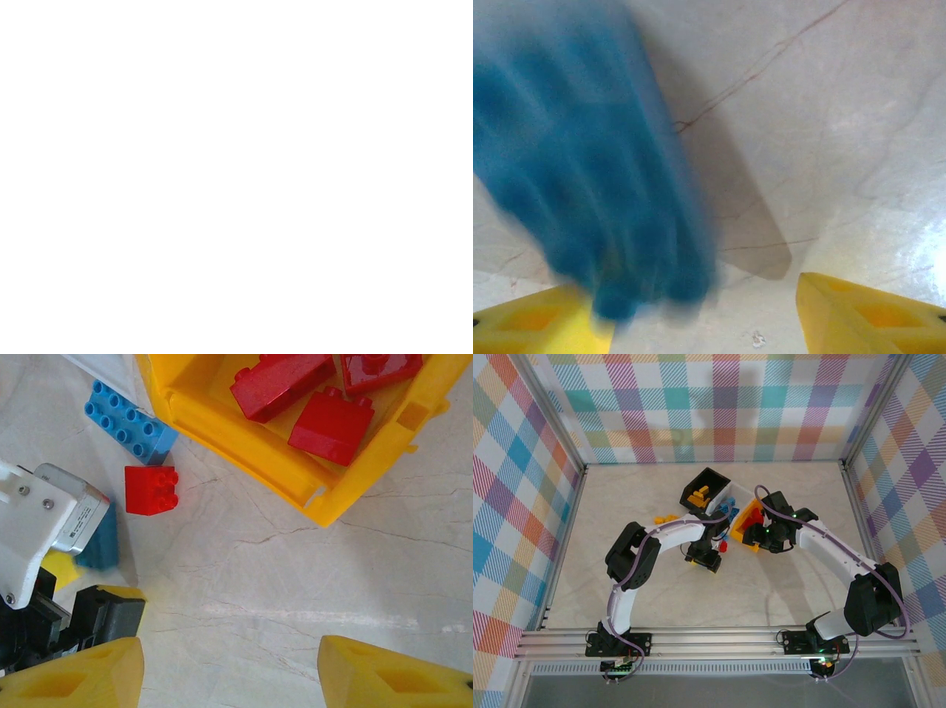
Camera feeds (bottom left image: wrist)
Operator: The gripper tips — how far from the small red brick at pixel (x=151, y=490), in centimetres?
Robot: 13.4 centimetres
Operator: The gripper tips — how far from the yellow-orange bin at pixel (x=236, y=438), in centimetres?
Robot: 10.6 centimetres
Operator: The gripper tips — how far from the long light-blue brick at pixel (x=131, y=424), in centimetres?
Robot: 17.0 centimetres
